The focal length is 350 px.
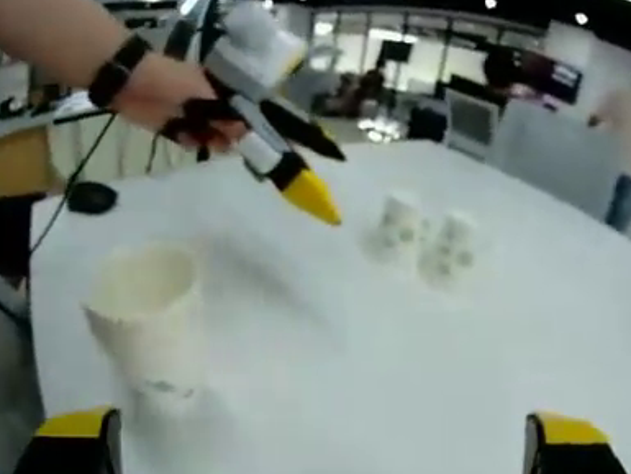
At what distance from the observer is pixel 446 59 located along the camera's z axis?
4.746 meters

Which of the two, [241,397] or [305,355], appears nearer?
[241,397]

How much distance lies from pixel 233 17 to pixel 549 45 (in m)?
5.359

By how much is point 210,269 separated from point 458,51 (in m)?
5.677

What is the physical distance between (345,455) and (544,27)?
5.770 metres

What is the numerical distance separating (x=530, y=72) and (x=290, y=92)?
3.607m

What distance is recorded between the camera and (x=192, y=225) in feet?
1.477

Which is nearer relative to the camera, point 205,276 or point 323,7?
point 205,276

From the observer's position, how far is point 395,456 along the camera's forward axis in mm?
200

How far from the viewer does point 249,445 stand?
0.199 metres

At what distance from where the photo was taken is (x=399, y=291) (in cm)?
37.4

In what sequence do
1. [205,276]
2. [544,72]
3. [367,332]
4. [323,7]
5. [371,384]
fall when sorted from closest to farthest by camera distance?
1. [371,384]
2. [367,332]
3. [205,276]
4. [544,72]
5. [323,7]

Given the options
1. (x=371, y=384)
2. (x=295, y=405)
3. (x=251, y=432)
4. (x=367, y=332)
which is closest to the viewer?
(x=251, y=432)

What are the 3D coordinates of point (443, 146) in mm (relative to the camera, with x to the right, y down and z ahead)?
(457, -330, 1170)

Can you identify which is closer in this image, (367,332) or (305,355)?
(305,355)

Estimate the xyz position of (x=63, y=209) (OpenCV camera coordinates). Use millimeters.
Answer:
(-409, -54, 457)

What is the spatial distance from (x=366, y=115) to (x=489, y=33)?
2.487m

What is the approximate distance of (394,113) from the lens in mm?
5138

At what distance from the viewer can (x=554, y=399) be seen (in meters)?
0.245

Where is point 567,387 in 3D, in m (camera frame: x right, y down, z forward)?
(0.254, 0.146, 0.257)

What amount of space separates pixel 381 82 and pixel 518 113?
452.8cm

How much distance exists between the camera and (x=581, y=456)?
5.7 cm

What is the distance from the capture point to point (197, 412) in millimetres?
215
